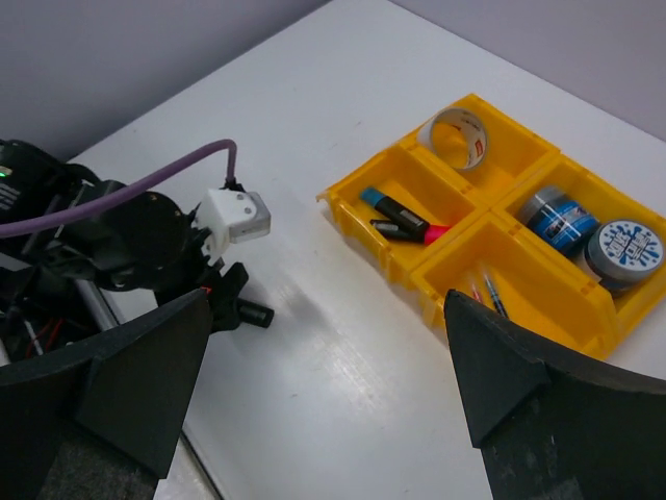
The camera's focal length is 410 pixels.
Horizontally speaking, is the blue cap right of the tool tip?
[A] No [B] Yes
B
Could you work out how far sideways the hand needs to shift to line up with the blue-capped marker?
[A] left by 7.5 cm [B] right by 7.5 cm
B
If the gripper moves 70 cm in the direction it points, is it still short of the blue cap, or not?
[A] Yes [B] No
B
Can you tell how far the blue-capped marker is from the camera?
[A] 50.9 cm [B] 22.9 cm [C] 34.2 cm [D] 15.4 cm
A
